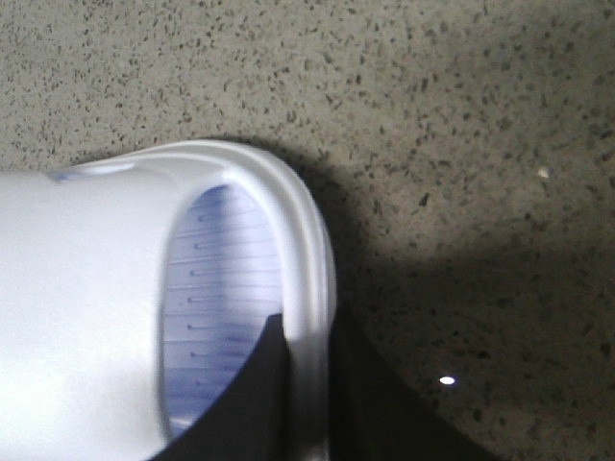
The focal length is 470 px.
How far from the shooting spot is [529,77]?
119 mm

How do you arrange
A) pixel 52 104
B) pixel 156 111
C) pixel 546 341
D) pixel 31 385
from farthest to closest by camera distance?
pixel 52 104 → pixel 156 111 → pixel 31 385 → pixel 546 341

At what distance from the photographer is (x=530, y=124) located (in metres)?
0.117

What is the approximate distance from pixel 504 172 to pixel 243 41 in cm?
9.6

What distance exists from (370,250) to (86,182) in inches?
3.54

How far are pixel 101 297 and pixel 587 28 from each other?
0.141m

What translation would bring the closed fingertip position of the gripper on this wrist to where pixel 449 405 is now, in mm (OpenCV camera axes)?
(35, 16, 4)

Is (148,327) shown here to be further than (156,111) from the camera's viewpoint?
No

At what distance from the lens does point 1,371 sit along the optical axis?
13.6cm

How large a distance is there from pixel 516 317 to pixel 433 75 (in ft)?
0.220

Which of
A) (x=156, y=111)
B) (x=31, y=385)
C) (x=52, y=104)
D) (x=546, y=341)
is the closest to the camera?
(x=546, y=341)

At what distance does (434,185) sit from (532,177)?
0.024 metres

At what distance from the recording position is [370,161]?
5.36 inches

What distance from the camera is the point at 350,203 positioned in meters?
0.138

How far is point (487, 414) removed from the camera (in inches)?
4.61

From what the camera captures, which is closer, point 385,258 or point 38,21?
point 385,258

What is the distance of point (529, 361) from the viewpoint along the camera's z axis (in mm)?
114

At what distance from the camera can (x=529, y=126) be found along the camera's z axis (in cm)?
11.8

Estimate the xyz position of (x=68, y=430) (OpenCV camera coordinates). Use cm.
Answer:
(-6.6, 5.7, 12.8)

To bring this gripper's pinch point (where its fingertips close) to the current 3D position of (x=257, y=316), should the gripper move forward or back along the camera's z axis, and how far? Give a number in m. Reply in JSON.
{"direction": "forward", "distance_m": 0.021}

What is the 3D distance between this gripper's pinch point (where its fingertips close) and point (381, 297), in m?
0.026

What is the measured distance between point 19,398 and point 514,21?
6.63 inches

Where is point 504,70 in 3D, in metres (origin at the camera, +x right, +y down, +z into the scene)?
(0.050, -0.038, 0.121)

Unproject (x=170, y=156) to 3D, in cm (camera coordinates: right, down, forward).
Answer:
(-4.4, -2.0, 14.7)

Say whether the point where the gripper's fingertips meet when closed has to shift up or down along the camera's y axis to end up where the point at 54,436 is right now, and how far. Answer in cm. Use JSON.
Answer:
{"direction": "down", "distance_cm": 2.8}

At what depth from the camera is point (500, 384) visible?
0.116 m

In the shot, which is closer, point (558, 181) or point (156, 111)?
point (558, 181)
